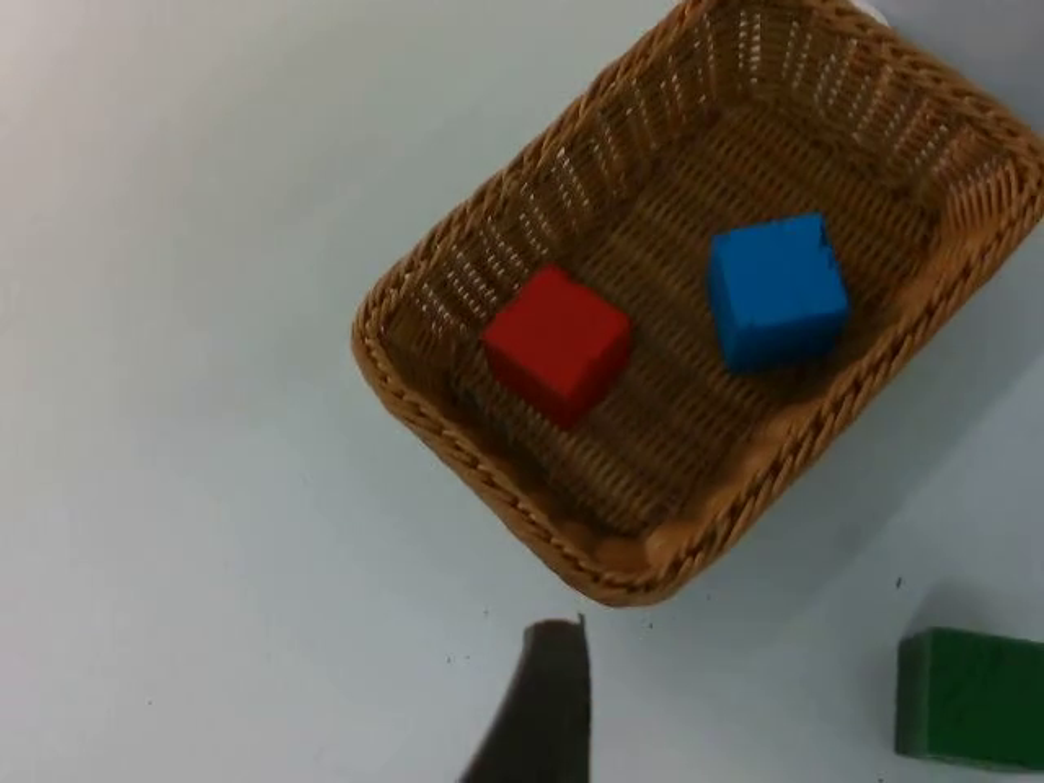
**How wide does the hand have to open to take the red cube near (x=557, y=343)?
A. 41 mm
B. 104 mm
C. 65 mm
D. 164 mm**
C

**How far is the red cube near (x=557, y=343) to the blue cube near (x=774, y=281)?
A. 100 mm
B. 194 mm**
A

